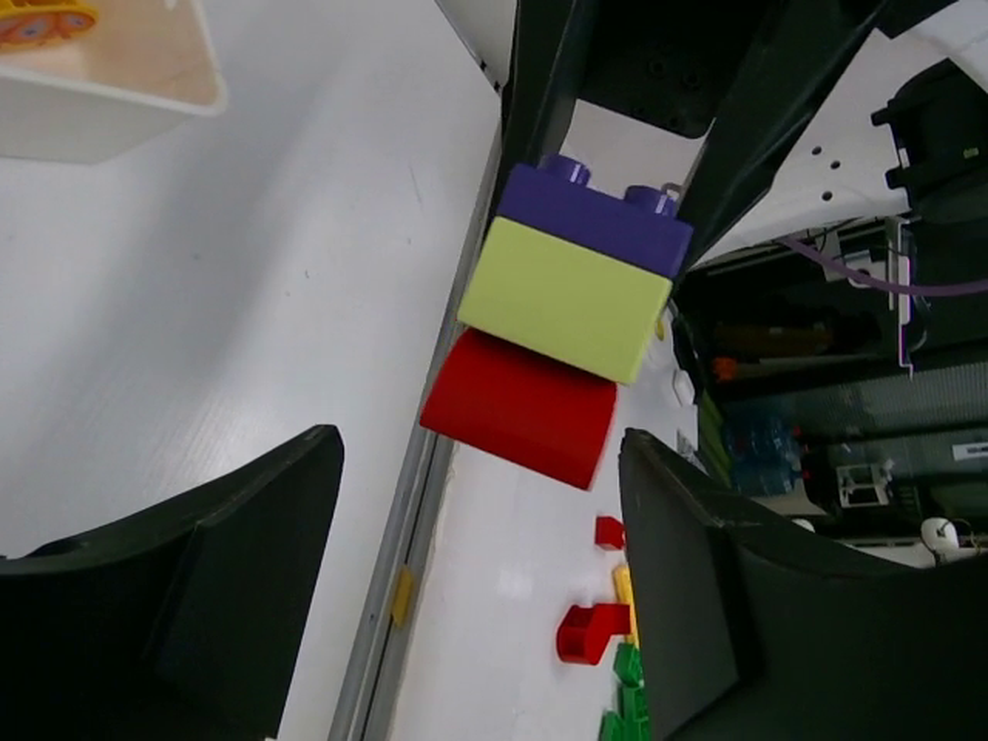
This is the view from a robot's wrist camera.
Find which of the red lego at column 609, row 533 and the narrow white container lies farther from the camera. Answer: red lego
From this photo, how wide is the lime green lego at column 581, row 307 (centimetres)? Round it. Answer: 2
The lime green lego at column 581, row 307: how long (centimetres)? Round it. Answer: 4
